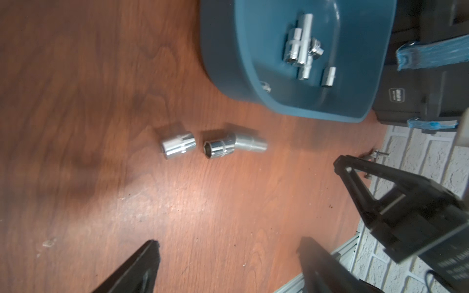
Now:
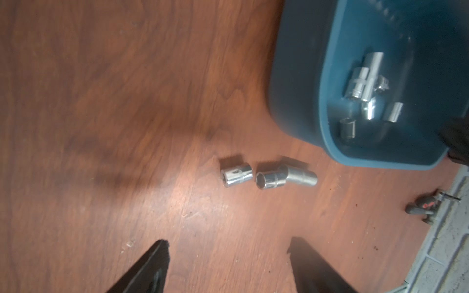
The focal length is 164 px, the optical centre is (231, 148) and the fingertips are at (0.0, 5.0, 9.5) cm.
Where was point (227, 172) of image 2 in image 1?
[165, 143]
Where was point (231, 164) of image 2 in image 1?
[171, 134]
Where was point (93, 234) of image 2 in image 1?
out of view
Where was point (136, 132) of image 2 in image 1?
[25, 99]
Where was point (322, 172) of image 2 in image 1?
[273, 138]
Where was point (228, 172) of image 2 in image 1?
[166, 142]
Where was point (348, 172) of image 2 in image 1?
[298, 138]
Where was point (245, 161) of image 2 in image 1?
[188, 130]
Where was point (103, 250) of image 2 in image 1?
[7, 257]
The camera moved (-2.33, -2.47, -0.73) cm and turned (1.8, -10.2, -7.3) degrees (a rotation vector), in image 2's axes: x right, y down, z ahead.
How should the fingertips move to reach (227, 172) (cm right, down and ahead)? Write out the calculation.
Same point in image 1: (165, 143)
Lens distortion: small
With the camera's turn undone = (165, 143) rotated by (-1.8, 10.2, 7.3) degrees = (198, 142)
Parallax in y = 142 - 172 = -30 px
Pixels from centre = 142 - 148 = -6 px
Depth = (focal length * move down - pixels from centre * move ahead) / parallax = (164 * (-2.47) - (-6) * (-0.73)) / (-30) = (-405.08 - 4.38) / (-30) = -409.46 / (-30) = 13.6 cm
Right of the camera = (x - centre x) * depth / focal length = (227 - 231) * 13.6 / 164 = -0.3 cm
Down from the camera = (y - centre y) * depth / focal length = (172 - 148) * 13.6 / 164 = 2.0 cm
Offset = (right, down, depth) - fingertips = (-0.3, 2.0, 13.6) - (0.0, 5.0, 9.5) = (-0.3, -3.0, 4.1) cm
If I closed now, would that point be between the fingertips? no
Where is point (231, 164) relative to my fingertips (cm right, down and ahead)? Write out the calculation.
Same point in image 1: (171, 134)
Lens distortion: small, but non-square pixels can throw off triangulation
Estimated depth: about 15.4 cm
Right of the camera = (x - centre x) * depth / focal length = (231 - 231) * 15.4 / 164 = 0.0 cm
Down from the camera = (y - centre y) * depth / focal length = (164 - 148) * 15.4 / 164 = 1.5 cm
Offset = (right, down, depth) - fingertips = (0.0, 1.5, 15.4) - (0.0, 5.0, 9.5) = (0.0, -3.5, 5.9) cm
If I closed now, would that point be between the fingertips? no
